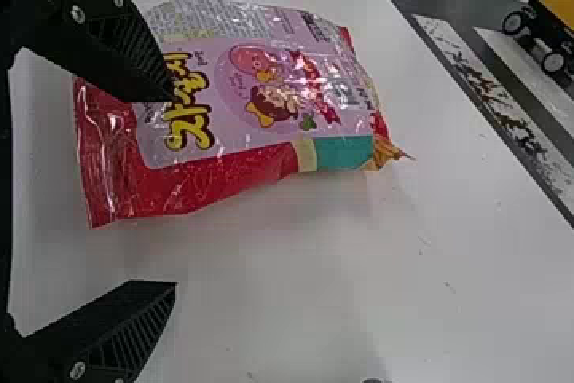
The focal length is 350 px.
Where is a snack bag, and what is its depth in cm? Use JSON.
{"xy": [271, 115], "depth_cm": 21.5}
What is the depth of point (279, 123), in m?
0.21
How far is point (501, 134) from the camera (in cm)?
204.3
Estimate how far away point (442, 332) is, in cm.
24.0
